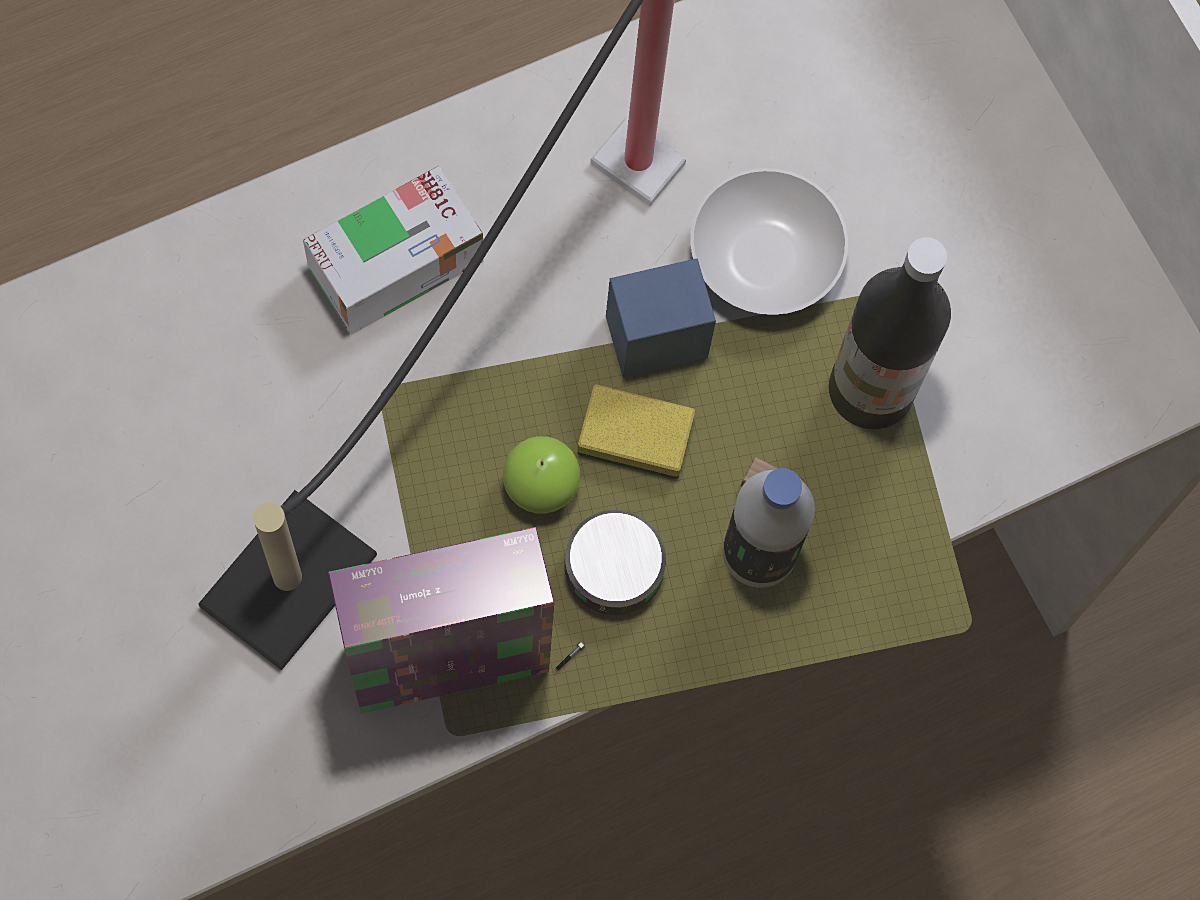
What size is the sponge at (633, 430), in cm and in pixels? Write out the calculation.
Real span ≈ 8.9 cm
Endpoints: (585, 418), (686, 444)
Apparent span = √((686 - 585)² + (444 - 418)²) = 104 px
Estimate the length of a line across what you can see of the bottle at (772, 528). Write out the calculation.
Real span ≈ 6.1 cm
Endpoints: (732, 516), (805, 538)
Apparent span = √((805 - 732)² + (538 - 516)²) = 76 px
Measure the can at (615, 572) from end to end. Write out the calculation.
Real span ≈ 8.9 cm
Endpoints: (615, 510), (615, 614)
Apparent span = 614 - 510 = 104 px
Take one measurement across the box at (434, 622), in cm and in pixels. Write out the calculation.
Real span ≈ 16.0 cm
Endpoints: (343, 643), (552, 597)
Apparent span = √((552 - 343)² + (643 - 597)²) = 214 px
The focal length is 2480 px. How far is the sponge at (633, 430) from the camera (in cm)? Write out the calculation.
Distance = focal length · real span / apparent span = 2480 · 8.9 / 104 = 212.2 cm
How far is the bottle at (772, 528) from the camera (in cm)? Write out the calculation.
Distance = focal length · real span / apparent span = 2480 · 6.1 / 76 = 199.1 cm
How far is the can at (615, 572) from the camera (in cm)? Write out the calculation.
Distance = focal length · real span / apparent span = 2480 · 8.9 / 104 = 212.2 cm
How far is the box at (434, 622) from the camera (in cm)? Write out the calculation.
Distance = focal length · real span / apparent span = 2480 · 16.0 / 214 = 185.4 cm
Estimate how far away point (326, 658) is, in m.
2.084
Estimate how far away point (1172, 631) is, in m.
2.962
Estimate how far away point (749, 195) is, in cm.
221.0
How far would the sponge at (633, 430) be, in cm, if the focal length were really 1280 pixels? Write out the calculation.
Distance = focal length · real span / apparent span = 1280 · 8.9 / 104 = 109.5 cm
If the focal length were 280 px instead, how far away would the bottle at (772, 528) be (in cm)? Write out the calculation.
Distance = focal length · real span / apparent span = 280 · 6.1 / 76 = 22.5 cm
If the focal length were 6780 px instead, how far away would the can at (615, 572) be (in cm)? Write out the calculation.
Distance = focal length · real span / apparent span = 6780 · 8.9 / 104 = 580.2 cm
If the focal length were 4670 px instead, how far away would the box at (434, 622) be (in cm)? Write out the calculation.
Distance = focal length · real span / apparent span = 4670 · 16.0 / 214 = 349.2 cm
